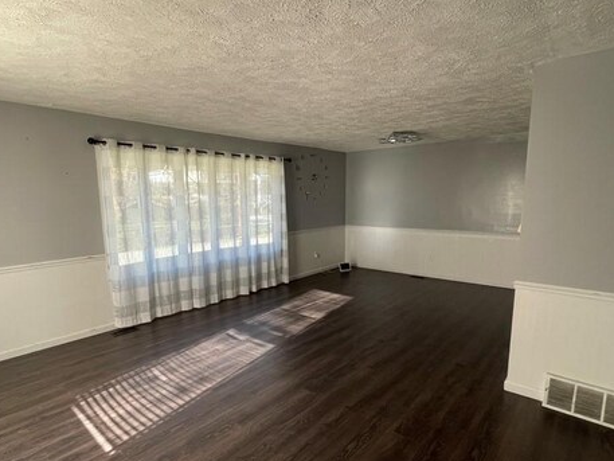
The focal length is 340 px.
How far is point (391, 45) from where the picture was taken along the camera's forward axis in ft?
6.62

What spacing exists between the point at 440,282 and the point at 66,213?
17.4 feet

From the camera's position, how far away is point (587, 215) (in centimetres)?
225

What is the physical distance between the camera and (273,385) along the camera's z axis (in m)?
2.54

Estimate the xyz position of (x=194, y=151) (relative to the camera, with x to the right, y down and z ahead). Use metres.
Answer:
(-1.39, -0.95, 4.14)

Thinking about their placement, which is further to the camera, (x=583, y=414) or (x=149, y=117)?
(x=149, y=117)

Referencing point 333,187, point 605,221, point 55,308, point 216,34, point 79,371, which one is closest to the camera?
point 216,34

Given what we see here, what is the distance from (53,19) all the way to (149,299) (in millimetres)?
2898

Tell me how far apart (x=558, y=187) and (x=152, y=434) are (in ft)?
9.83

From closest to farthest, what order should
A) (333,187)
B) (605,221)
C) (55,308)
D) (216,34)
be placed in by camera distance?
(216,34), (605,221), (55,308), (333,187)

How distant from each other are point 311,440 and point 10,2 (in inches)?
104

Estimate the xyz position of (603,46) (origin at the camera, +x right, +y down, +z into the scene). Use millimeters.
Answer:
(1664, -1028, 2122)

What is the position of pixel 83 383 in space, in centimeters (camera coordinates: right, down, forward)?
(-176, 121, 249)

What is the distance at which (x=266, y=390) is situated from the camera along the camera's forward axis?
2.47 m

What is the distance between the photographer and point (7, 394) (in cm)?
232

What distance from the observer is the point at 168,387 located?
2470mm

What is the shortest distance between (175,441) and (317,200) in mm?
4876

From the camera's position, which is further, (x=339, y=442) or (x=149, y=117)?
(x=149, y=117)

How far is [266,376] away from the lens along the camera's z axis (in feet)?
8.71

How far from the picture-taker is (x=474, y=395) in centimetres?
247

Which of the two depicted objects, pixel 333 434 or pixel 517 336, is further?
pixel 517 336

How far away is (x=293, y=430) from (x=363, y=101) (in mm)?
2708

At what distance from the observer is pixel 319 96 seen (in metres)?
2.96
